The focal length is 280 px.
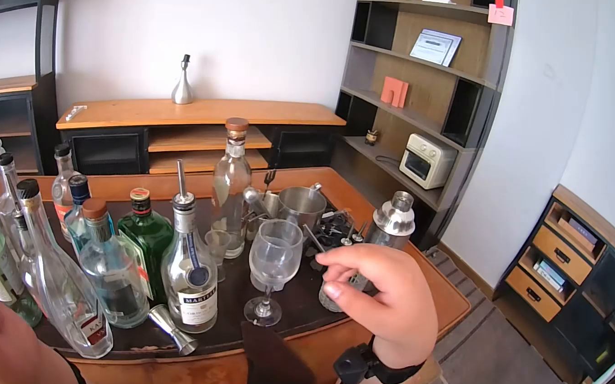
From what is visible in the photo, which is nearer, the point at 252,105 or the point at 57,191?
the point at 57,191

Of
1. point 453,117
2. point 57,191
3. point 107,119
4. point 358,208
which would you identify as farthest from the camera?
point 453,117

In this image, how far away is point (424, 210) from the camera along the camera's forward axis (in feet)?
5.54

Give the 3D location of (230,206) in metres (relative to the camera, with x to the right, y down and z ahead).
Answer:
(-0.147, 0.029, 0.521)

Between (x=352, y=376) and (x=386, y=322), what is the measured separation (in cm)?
11.0

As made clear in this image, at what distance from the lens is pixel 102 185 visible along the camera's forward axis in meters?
0.62

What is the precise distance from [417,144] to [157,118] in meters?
1.58

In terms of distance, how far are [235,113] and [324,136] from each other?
0.66m

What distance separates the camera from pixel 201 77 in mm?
1566

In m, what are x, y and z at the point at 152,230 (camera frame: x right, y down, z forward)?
(-0.233, 0.066, 0.378)

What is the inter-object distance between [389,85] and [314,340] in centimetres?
192.2

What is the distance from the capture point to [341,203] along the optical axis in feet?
2.92

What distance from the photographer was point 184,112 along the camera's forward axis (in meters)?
1.48

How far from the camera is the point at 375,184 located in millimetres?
2108

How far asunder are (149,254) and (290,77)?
1.63m

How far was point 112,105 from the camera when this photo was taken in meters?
1.22

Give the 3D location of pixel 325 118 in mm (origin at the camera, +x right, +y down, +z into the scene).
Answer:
(132, -499, 1877)

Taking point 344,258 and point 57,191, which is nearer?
point 344,258

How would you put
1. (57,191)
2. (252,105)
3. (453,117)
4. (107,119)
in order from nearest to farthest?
(57,191) → (107,119) → (453,117) → (252,105)

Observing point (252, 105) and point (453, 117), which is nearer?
point (453, 117)

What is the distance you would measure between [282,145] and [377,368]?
1.62 m

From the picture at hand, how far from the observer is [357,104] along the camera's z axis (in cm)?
212.6

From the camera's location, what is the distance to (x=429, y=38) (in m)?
1.61
